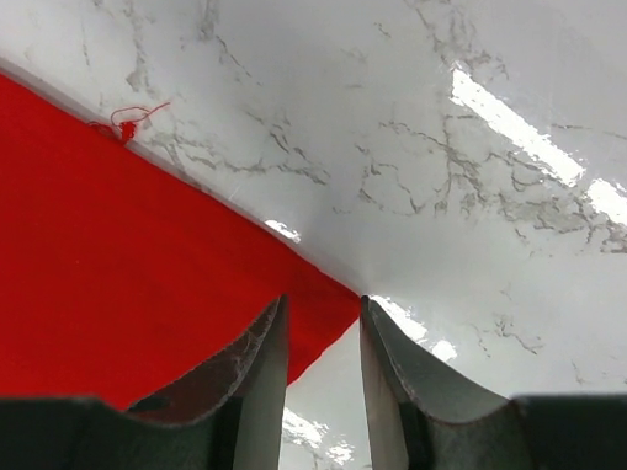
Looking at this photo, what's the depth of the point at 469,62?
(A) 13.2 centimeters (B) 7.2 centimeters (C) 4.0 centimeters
A
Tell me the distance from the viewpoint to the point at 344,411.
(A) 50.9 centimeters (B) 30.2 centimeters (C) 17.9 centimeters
C
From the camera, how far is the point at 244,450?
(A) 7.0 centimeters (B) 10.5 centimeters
A
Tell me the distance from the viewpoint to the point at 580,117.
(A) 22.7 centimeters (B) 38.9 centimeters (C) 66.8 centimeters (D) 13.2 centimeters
D
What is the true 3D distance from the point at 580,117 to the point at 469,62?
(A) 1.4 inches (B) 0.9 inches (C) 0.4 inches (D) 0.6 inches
A
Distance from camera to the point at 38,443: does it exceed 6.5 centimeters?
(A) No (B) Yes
A
